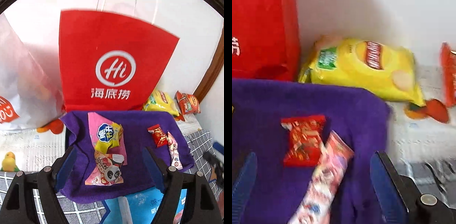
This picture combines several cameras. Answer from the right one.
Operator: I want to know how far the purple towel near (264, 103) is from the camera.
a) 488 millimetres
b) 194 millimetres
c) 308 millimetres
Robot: c)
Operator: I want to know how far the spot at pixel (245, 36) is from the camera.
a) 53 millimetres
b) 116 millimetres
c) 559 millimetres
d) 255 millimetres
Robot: d)
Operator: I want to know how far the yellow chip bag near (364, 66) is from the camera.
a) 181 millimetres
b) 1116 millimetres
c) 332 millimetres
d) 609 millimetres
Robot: c)
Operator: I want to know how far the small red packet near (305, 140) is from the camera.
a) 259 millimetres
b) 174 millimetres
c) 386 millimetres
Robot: a)
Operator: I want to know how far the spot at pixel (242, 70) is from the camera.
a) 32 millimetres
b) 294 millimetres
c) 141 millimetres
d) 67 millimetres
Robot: b)
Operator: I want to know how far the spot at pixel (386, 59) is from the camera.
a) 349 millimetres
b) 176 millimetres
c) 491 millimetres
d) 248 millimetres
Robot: a)
